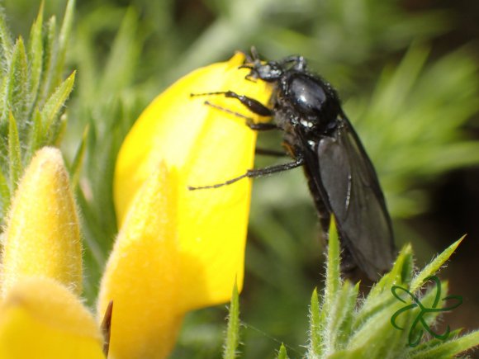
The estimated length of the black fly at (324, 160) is 12 mm.
